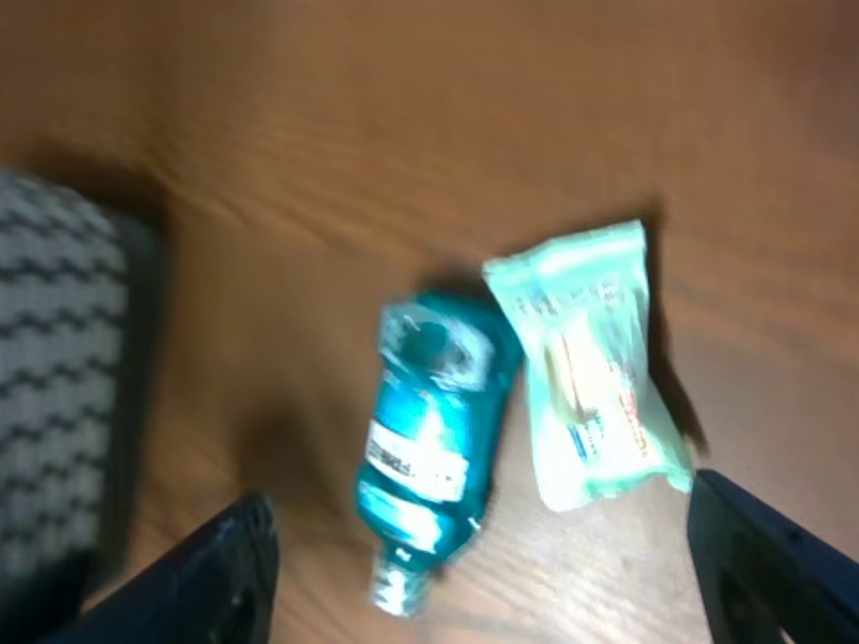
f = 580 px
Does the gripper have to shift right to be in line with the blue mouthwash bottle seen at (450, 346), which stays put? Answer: no
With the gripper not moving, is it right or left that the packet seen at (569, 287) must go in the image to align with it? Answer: left
